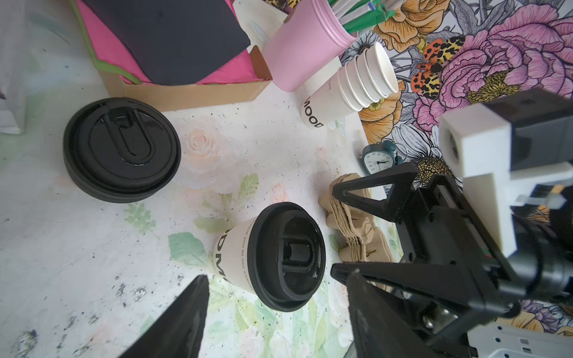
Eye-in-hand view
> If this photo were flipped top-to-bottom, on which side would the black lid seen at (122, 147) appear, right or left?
left
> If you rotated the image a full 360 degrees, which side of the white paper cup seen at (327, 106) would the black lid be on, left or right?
left
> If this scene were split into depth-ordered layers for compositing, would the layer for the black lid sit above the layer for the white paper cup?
yes
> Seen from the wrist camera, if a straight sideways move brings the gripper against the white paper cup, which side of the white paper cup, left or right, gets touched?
left
